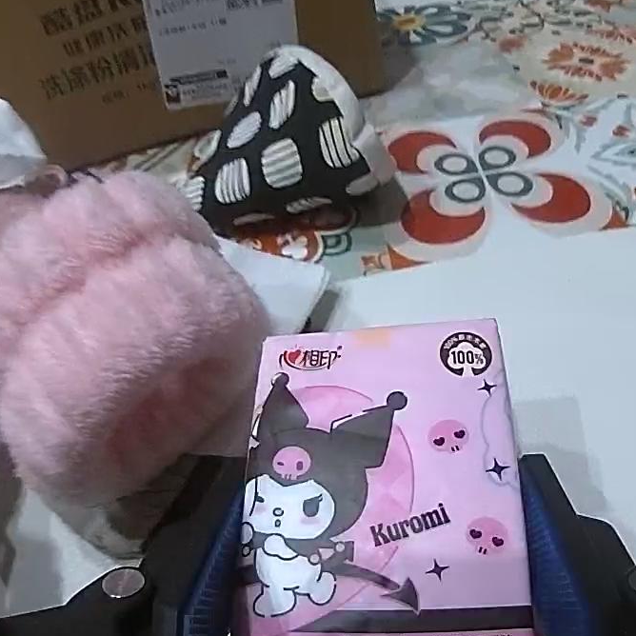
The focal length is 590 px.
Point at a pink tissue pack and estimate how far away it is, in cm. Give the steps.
Position in the image: (383, 511)
Edge pixels: (243, 514), (519, 495)
Apparent size = √((519 - 243)² + (514 - 495)²) = 277 px
True size ≈ 4.8 cm
Depth = focal length × true size / apparent size = 590 × 4.8 / 277 = 10.2 cm
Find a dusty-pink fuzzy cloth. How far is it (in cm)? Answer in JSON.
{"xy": [113, 334], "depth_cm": 10.6}
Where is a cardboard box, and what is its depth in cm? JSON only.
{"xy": [39, 21], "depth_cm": 22.9}
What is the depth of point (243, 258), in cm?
20.0
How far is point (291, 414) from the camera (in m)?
0.109
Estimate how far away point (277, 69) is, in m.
0.214
